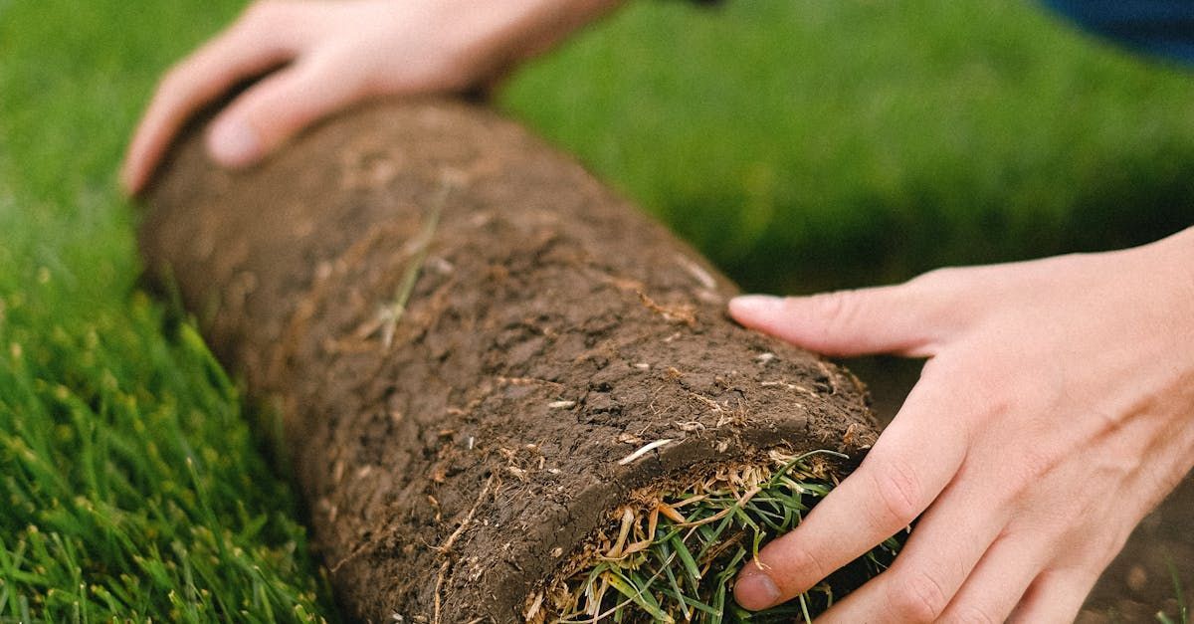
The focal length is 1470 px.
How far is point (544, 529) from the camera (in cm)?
41.3
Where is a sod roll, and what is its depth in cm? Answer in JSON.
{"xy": [476, 351], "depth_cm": 48.3}
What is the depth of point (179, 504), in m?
0.546
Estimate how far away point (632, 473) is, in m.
0.415
